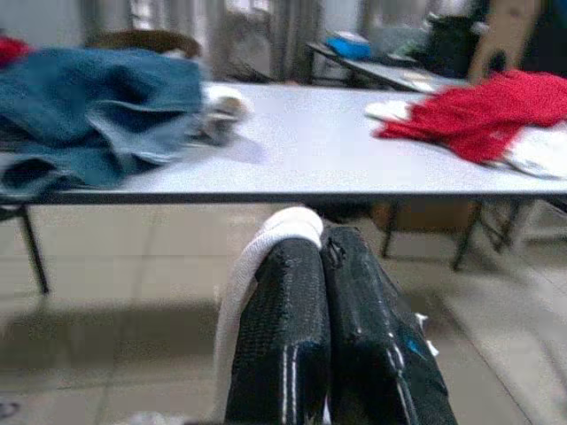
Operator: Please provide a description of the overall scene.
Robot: The view shows an indoor space with a white-topped table standing on a shiny tiled floor. Blue denim-like fabric lies on the left of the table, and red and white fabric lies on the right. Dark gripper fingers with a strip of white material extend from the bottom of the view, and curtains and further furniture appear in the background.
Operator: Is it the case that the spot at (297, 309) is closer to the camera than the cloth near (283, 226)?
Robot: Yes.
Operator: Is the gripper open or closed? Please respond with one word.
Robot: Closed
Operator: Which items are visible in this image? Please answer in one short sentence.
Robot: A white table, blue, red and white fabrics, a dark gripper, a tiled floor, curtains and another table are visible.
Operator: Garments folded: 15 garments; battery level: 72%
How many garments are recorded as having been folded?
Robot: 15 garments
